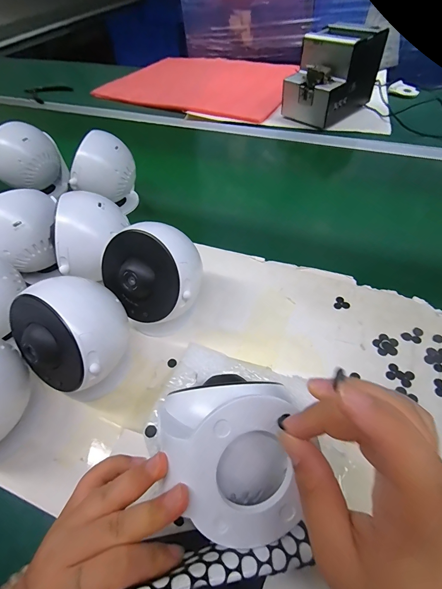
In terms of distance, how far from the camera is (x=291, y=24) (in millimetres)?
870

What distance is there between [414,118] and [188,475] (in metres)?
0.801

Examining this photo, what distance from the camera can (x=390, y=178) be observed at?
1.095 metres

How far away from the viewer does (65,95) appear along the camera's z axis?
36.00 inches

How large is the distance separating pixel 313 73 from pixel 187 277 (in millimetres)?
614

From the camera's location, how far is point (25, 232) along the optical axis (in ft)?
1.145

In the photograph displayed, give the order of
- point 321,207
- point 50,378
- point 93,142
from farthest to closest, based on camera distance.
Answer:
point 321,207, point 93,142, point 50,378

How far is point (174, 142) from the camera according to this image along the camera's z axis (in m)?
1.102

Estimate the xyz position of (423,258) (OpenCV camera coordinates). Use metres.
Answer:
(0.742, -0.133, 1.088)

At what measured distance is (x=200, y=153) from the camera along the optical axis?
3.823 ft

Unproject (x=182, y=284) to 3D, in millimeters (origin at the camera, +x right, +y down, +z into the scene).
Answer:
(-38, -10, 292)

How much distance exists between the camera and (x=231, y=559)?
165 millimetres

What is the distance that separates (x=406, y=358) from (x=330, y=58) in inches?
24.88

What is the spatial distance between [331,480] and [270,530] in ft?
0.227

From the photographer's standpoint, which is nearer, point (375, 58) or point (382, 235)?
point (375, 58)

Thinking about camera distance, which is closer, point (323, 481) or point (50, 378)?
point (323, 481)

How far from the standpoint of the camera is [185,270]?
292mm

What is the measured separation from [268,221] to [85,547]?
4.400 ft

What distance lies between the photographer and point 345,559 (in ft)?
0.405

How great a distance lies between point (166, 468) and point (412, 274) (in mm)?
1217

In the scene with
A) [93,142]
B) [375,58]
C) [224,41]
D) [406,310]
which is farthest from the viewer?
[224,41]

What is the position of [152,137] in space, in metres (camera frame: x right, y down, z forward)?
(-0.243, -0.563, 1.060)

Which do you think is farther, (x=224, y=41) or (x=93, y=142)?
(x=224, y=41)
